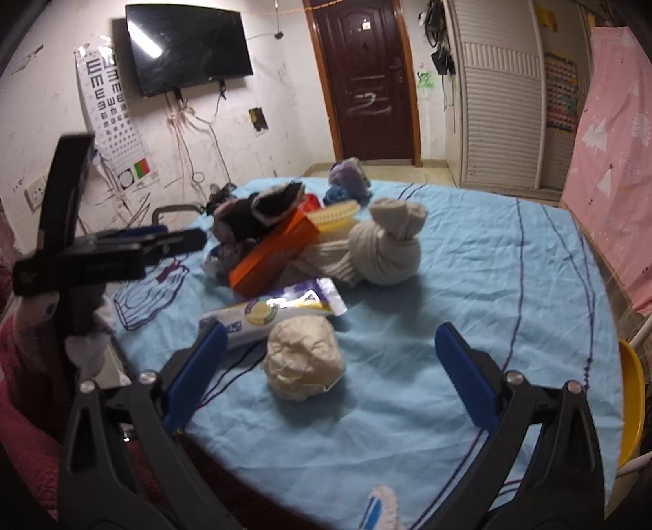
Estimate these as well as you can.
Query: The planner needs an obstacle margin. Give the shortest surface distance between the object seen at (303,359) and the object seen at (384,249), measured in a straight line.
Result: 5cm
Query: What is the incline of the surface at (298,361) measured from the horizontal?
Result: 21 deg
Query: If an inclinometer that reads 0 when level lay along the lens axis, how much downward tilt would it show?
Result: 39 deg
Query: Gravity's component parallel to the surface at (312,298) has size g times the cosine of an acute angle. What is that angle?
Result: 78 deg
